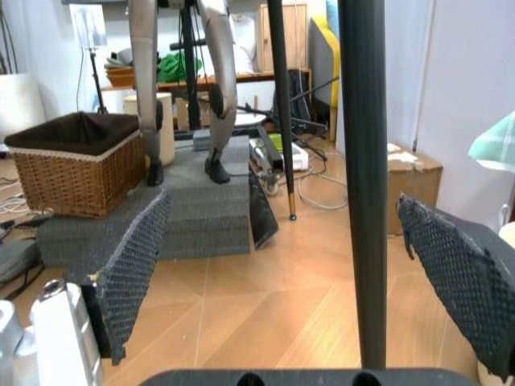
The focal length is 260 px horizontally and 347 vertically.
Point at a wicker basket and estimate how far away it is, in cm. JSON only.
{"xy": [76, 162], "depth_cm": 90.1}
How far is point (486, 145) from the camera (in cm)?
60.7
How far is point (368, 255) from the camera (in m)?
0.331
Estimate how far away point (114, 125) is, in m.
1.225
